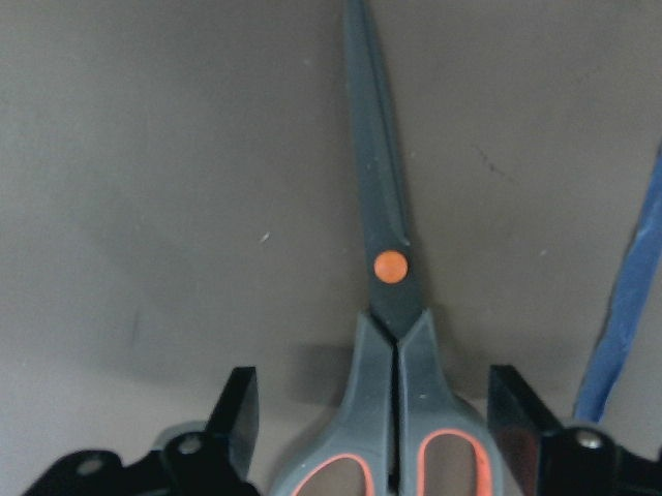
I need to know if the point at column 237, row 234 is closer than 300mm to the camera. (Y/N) Y
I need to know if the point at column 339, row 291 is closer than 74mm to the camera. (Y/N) N
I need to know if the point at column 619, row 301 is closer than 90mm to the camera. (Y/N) N
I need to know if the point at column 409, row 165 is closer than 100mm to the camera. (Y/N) N
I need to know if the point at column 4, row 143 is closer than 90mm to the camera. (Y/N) N
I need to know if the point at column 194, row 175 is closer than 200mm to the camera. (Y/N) Y
